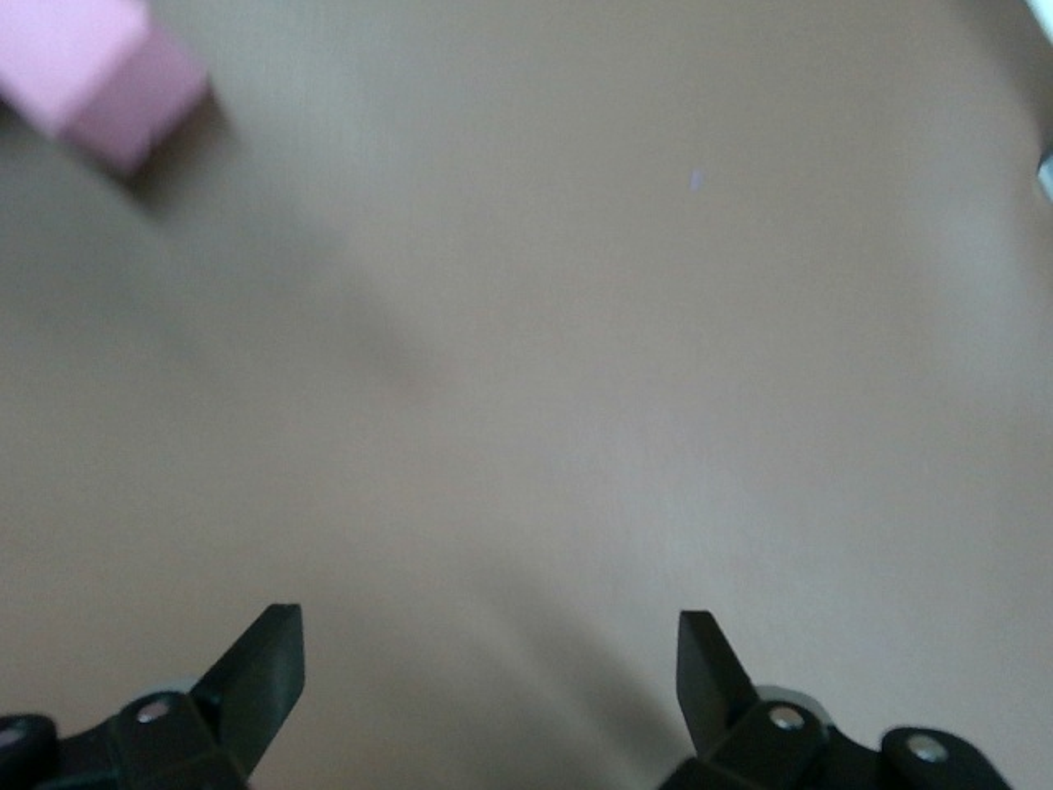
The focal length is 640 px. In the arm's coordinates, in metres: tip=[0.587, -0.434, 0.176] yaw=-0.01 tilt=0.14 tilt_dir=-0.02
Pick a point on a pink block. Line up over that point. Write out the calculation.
Pink block: at (92, 73)
Spot straight below the gripper: (466, 489)
Offset right in the picture: about -0.148 m
Offset up in the picture: about 0.192 m
Picture right, in the arm's axes = (cos(yaw), sin(yaw)) = (cos(-0.01), sin(-0.01)) = (1.000, -0.010)
Picture up, in the arm's axes = (-sin(yaw), cos(yaw)) = (0.010, 1.000)
Move = offset right * picture right + offset up * picture up = -0.148 * (1.000, -0.010) + 0.192 * (0.010, 1.000) = (-0.146, 0.193) m
Target = tip + move = (0.587, -0.434) + (-0.146, 0.193) = (0.441, -0.241) m
Distance to move = sqrt((-0.146)^2 + 0.193^2) = 0.242 m
Lined up before the move (within 0.02 m)? 0.242 >= 0.02, so no
